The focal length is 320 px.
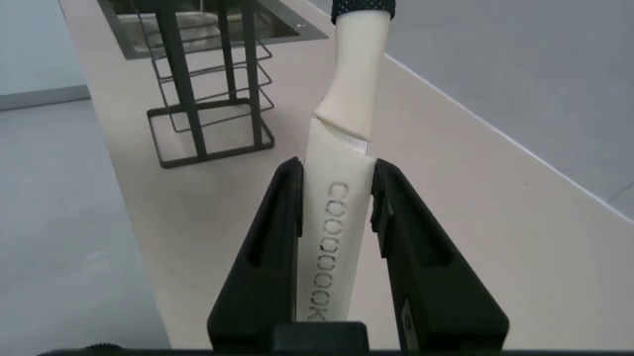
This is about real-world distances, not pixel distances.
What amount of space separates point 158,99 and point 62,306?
84.9 centimetres

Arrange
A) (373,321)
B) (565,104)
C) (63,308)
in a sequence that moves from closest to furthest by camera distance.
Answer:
1. (373,321)
2. (565,104)
3. (63,308)

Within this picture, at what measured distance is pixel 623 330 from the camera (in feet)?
1.199

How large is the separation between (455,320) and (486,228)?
0.417 metres

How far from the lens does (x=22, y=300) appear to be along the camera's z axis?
38.15 inches

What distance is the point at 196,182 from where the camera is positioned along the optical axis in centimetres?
40.9

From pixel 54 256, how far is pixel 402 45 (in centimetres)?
122.7

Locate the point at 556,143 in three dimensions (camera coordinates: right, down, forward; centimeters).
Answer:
(38.5, -5.2, 50.7)

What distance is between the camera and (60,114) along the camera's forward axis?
1450 mm

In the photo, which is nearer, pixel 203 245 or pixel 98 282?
pixel 203 245

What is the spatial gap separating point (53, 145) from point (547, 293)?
1692 millimetres

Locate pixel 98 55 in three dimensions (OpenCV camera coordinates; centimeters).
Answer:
(-37.1, -20.8, 55.0)

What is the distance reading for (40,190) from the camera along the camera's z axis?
120.8 centimetres

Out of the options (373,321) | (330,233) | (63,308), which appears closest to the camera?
(330,233)

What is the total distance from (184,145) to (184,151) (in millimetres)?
11

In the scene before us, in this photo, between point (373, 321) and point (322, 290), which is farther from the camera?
point (373, 321)

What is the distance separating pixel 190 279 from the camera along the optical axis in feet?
1.053

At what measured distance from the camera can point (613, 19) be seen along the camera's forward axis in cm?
38.8

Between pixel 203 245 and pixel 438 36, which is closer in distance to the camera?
pixel 203 245

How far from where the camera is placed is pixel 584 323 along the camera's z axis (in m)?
0.364

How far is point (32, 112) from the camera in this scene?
1461 mm

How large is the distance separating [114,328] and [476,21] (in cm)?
115.0

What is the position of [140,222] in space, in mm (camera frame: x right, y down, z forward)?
(-194, 51, 357)
